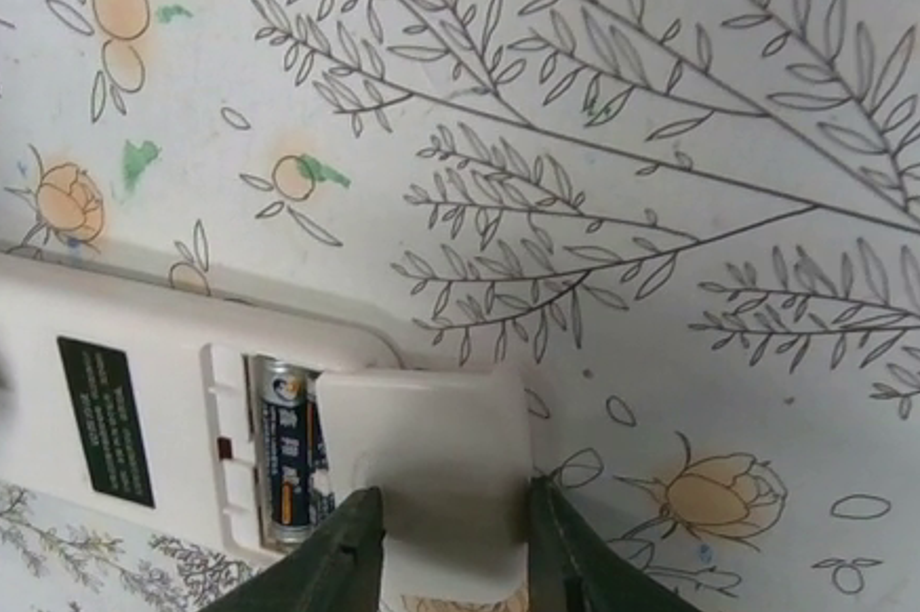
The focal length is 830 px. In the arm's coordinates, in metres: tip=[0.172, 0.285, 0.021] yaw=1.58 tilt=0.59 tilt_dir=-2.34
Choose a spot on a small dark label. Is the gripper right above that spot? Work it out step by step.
Small dark label: pixel (93, 369)
Where the gripper would land: (454, 506)
Offset right in the picture ≈ -0.073 m
Offset up in the picture ≈ 0.018 m
Picture right, in the arm's axes = (cos(yaw), sin(yaw)) = (cos(1.58), sin(1.58)) = (-0.009, 1.000)
Picture up, in the arm's axes = (-sin(yaw), cos(yaw)) = (-1.000, -0.009)
Move = offset right × picture right + offset up × picture up = -0.073 × (-0.009, 1.000) + 0.018 × (-1.000, -0.009) = (-0.017, -0.073) m
Target = tip + move = (0.172, 0.285) + (-0.017, -0.073) = (0.155, 0.212) m
Length of the move = √((-0.017)² + (-0.073)²) = 0.075 m
Lined up (within 0.02 m)? 0.075 ≥ 0.02, so no
